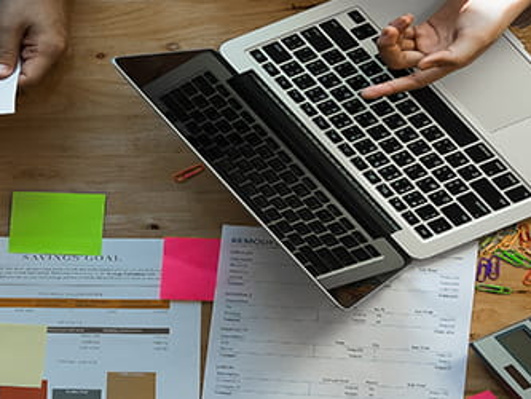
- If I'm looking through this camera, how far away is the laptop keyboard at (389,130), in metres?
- 1.028 metres
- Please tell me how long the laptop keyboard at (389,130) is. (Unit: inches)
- 8.6 inches
